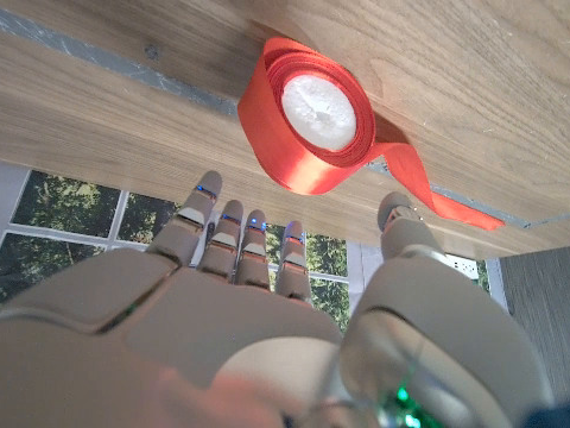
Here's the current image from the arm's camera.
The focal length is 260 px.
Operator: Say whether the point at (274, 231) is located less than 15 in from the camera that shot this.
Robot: no
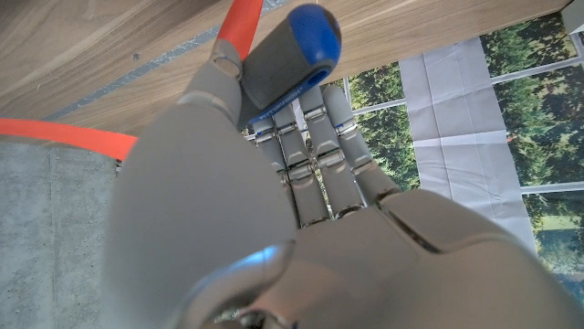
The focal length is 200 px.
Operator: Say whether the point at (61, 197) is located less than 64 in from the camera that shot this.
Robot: yes
